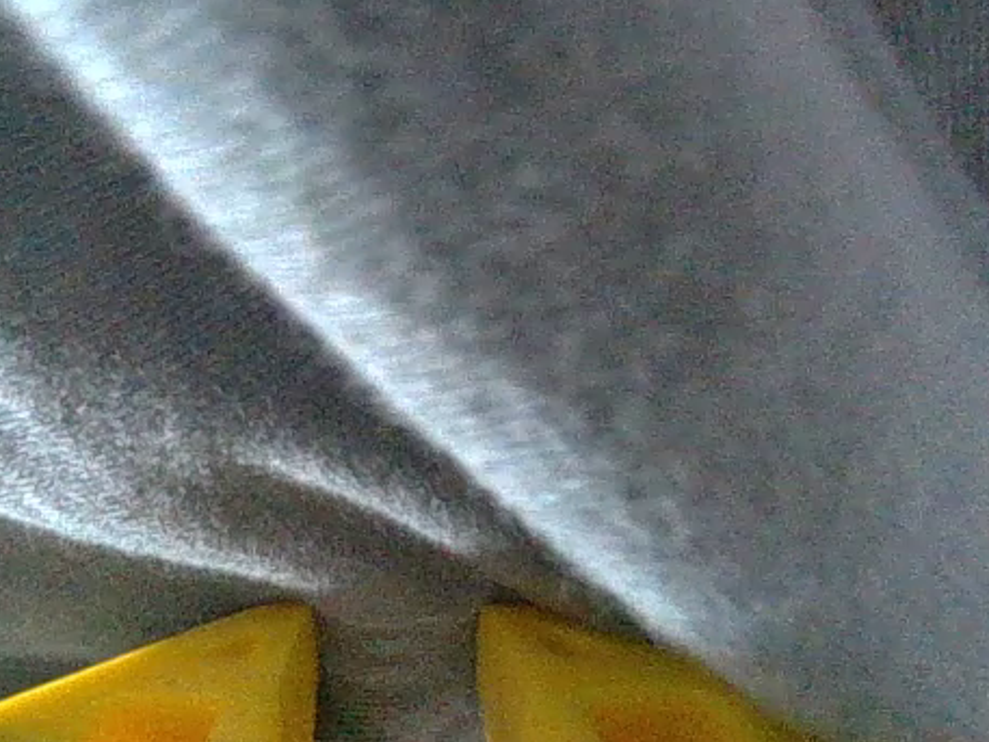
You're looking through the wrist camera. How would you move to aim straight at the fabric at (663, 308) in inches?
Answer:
0.7 in to the right, then 1.9 in up
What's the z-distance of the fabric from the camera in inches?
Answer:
2.2 in
